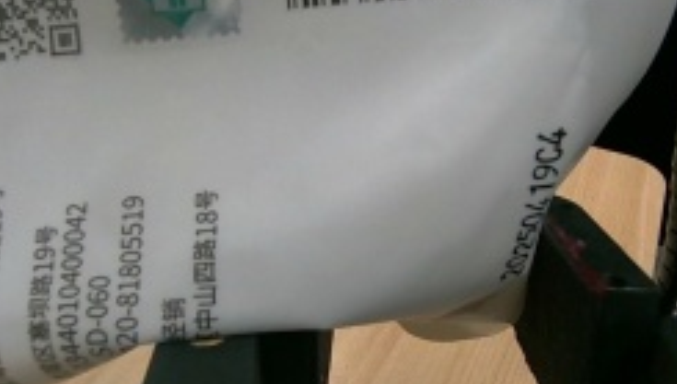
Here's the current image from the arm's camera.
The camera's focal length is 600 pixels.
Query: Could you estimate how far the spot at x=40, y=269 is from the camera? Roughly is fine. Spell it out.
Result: Seven centimetres.
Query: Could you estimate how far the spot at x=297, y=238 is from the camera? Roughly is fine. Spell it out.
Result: Seven centimetres.
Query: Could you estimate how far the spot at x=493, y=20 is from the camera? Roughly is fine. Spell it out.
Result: Seven centimetres.
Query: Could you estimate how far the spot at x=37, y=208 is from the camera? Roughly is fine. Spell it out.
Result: Seven centimetres.
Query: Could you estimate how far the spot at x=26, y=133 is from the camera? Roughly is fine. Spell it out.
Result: Seven centimetres.
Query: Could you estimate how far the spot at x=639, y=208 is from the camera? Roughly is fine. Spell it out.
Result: Thirty-two centimetres.
